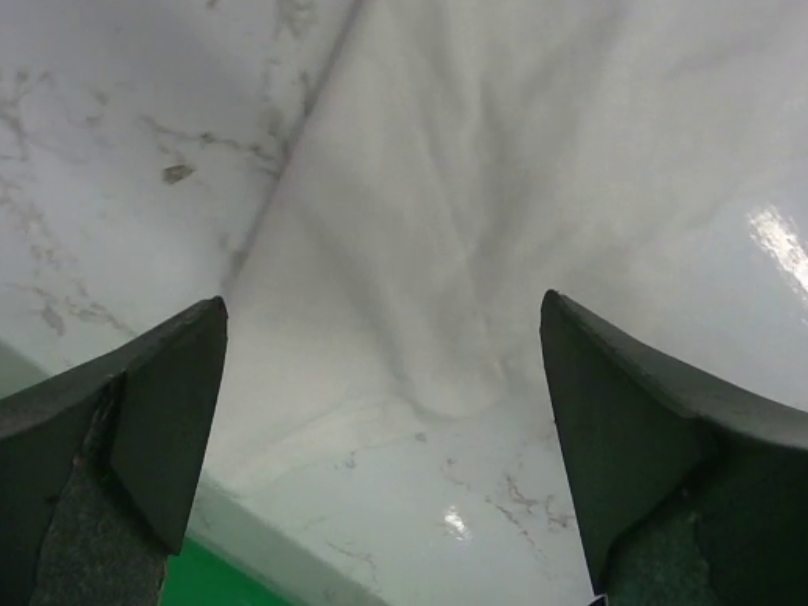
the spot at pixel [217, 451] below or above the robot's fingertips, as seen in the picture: Below.
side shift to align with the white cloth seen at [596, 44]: Right by 0.069 m.
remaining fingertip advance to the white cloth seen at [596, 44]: 0.092 m.
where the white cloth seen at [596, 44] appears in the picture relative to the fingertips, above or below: Above.
